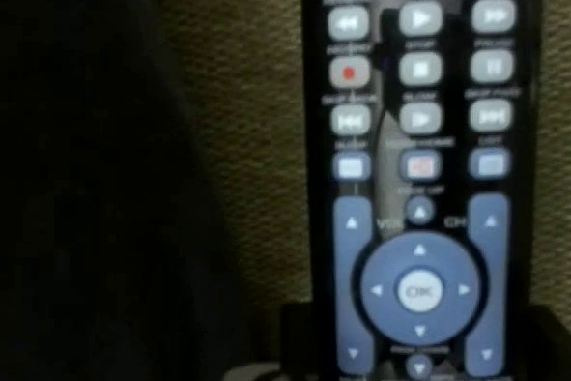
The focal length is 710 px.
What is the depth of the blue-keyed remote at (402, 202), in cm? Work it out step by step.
True span ≈ 4.4 cm
Endpoints: (309, 202), (530, 202)
Span in pixels = 530 - 309 = 221 px
Distance from the camera = focal length · true span / span in pixels = 710 · 4.4 / 221 = 14.1 cm
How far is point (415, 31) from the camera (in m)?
0.134
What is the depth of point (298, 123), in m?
0.213
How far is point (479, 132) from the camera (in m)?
0.137
